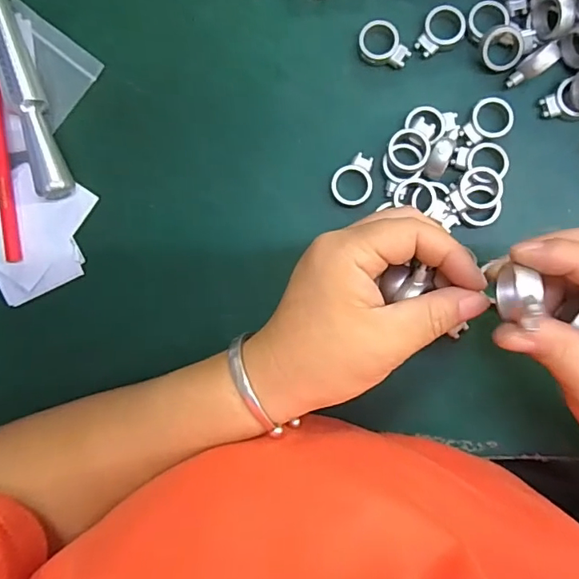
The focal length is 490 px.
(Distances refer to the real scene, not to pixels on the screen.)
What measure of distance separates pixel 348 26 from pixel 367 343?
0.706ft

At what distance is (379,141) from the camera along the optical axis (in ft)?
0.982

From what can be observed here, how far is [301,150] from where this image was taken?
310mm

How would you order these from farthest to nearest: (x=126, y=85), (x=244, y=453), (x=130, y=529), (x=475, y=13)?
(x=126, y=85), (x=475, y=13), (x=244, y=453), (x=130, y=529)

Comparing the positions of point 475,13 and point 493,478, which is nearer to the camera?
point 493,478

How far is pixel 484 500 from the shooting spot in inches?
9.01

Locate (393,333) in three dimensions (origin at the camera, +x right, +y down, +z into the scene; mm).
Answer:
(46, 18, 210)

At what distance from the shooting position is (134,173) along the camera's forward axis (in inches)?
13.01

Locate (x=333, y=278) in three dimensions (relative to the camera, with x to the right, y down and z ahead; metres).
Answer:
(0.019, -0.005, 0.209)

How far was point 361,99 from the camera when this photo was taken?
0.302 meters

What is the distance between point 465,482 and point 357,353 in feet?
0.306

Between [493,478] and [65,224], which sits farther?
[65,224]

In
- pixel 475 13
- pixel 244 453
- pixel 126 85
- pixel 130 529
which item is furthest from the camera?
pixel 126 85

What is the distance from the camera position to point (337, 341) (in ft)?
0.685

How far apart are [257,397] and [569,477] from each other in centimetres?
27.3

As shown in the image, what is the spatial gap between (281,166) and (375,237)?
0.416 ft

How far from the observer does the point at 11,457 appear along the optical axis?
0.790 feet

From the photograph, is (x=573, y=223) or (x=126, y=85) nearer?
(x=573, y=223)

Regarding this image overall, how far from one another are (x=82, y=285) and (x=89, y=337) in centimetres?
3.5

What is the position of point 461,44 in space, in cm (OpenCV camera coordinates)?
(11.1, -15.7, 28.9)

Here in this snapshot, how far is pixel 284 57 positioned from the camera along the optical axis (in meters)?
0.312

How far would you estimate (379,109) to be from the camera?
0.987ft

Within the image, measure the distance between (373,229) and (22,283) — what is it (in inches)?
9.59
